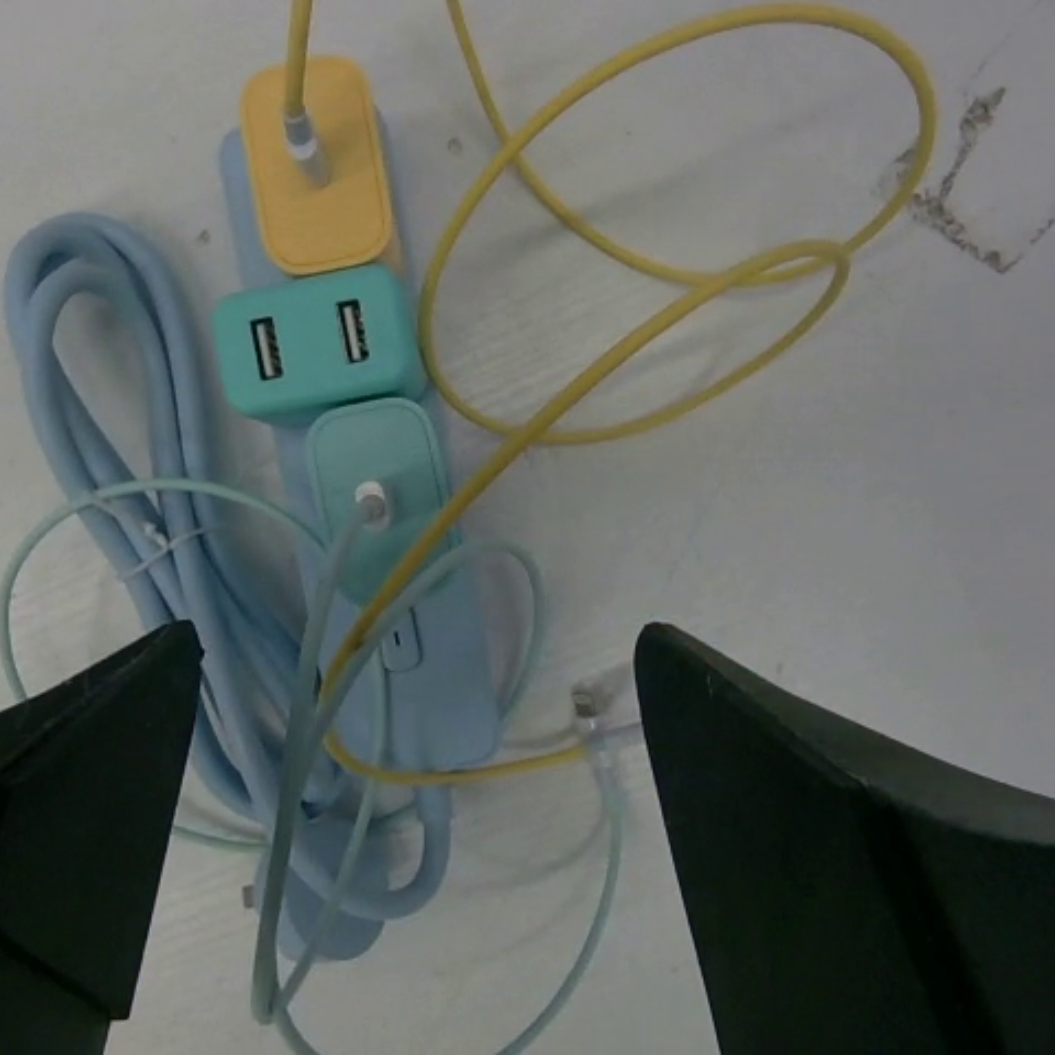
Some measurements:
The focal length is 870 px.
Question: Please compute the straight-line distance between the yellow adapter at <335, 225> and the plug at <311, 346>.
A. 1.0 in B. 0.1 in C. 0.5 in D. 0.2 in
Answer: A

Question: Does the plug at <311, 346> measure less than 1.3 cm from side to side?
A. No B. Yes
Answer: A

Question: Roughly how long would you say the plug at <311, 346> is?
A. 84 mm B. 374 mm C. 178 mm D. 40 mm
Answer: D

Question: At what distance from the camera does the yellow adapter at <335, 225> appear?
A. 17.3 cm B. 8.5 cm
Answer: A

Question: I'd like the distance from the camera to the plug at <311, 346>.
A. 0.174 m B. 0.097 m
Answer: A

